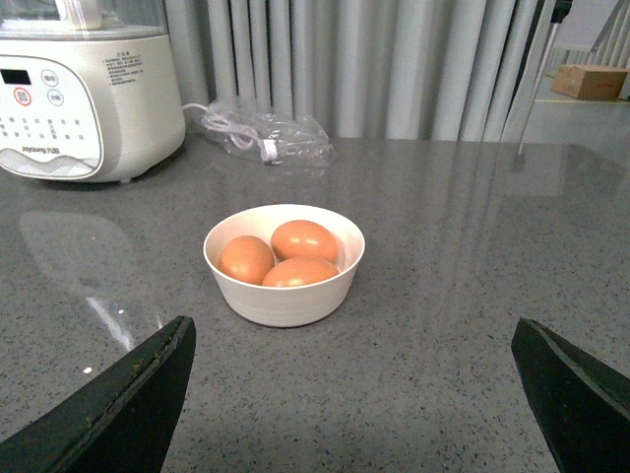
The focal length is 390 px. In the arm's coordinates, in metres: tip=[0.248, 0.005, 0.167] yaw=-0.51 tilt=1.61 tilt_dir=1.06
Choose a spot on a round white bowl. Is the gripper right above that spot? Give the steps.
Round white bowl: at (283, 296)
Where the gripper would land: below the image
Offset right in the image ≈ -0.030 m
Offset up in the image ≈ 0.127 m
Image right, in the arm's axes = (cos(yaw), sin(yaw)) = (cos(-0.51), sin(-0.51)) = (0.873, -0.488)
Image up, in the arm's axes = (-sin(yaw), cos(yaw)) = (0.488, 0.873)
Move = offset right · image right + offset up · image up = -0.030 · (0.873, -0.488) + 0.127 · (0.488, 0.873) = (0.036, 0.126) m
Target = tip + move = (0.248, 0.005) + (0.036, 0.126) = (0.284, 0.131) m
Distance to move = √(0.036² + 0.126²) = 0.131 m
Lined up (within 0.02 m)? 0.131 ≥ 0.02, so no
